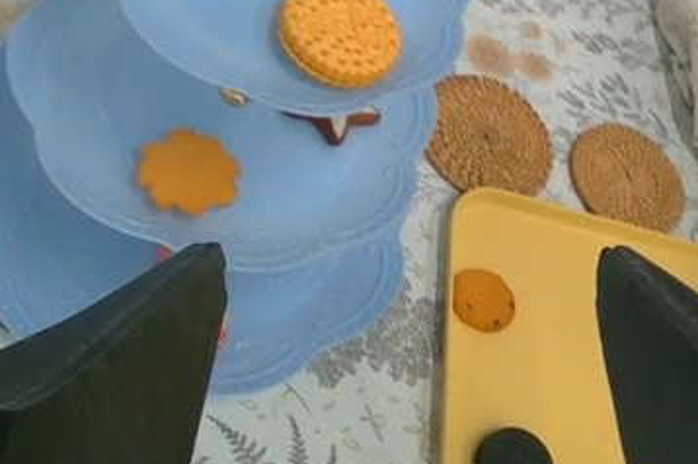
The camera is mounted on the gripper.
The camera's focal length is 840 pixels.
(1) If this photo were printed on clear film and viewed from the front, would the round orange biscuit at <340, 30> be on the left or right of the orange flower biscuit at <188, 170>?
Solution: right
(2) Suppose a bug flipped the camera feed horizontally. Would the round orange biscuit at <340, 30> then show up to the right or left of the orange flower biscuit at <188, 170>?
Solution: left
